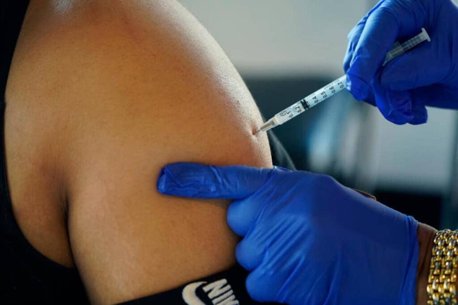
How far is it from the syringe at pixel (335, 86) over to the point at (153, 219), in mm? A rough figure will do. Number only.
141
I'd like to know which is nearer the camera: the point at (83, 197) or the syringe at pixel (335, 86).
point at (83, 197)
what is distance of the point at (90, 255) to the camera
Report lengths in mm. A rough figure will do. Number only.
334
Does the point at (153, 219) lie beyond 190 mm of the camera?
yes
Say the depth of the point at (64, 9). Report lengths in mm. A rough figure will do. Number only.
355
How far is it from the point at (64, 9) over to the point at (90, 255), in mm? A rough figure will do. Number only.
122
